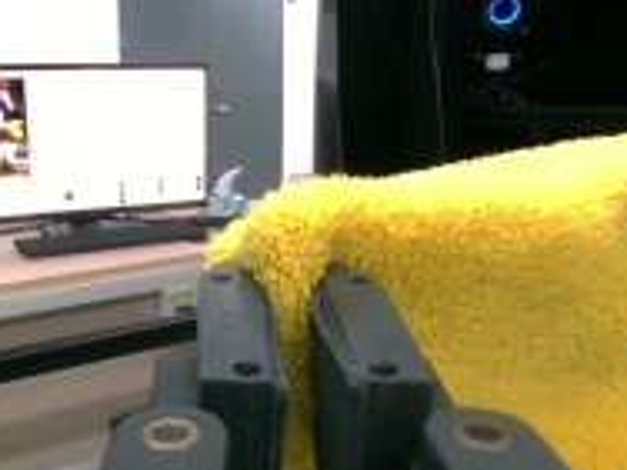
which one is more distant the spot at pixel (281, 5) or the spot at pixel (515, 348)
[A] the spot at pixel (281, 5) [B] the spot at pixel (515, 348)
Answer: A
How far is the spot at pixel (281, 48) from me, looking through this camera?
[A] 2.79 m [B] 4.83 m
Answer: B
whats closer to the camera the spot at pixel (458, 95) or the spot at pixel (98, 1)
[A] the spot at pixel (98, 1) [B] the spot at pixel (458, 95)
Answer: B
